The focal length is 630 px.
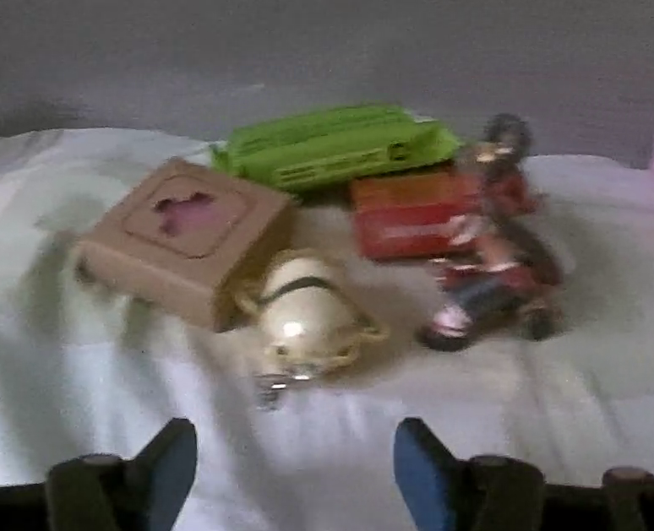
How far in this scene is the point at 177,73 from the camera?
1.344ft

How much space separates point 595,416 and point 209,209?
0.548 feet

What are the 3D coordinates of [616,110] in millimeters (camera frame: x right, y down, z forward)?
(211, -114, 419)

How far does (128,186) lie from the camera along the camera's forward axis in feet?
0.976

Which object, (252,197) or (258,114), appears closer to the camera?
(252,197)

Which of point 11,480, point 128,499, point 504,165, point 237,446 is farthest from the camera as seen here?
point 504,165

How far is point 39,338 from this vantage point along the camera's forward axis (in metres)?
0.209

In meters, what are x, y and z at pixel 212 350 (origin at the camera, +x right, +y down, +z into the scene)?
(-0.040, 0.030, 0.220)

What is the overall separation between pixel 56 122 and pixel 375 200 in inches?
10.66

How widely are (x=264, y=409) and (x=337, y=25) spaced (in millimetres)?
284

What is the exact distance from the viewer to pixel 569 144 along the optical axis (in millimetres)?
433

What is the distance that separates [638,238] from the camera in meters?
0.320

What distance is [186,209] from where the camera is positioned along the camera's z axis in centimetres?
25.1

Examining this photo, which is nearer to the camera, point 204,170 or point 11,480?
point 11,480

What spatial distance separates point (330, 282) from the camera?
221mm

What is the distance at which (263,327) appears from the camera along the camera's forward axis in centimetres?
21.6

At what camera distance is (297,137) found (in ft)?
1.002

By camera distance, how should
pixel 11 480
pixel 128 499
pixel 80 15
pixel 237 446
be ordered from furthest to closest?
pixel 80 15, pixel 237 446, pixel 11 480, pixel 128 499

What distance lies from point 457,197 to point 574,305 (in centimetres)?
7.1

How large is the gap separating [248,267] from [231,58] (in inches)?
8.64

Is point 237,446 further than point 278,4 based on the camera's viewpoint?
No

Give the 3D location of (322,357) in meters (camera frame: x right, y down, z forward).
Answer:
(-0.001, 0.030, 0.207)

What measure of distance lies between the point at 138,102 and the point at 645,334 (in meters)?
0.347
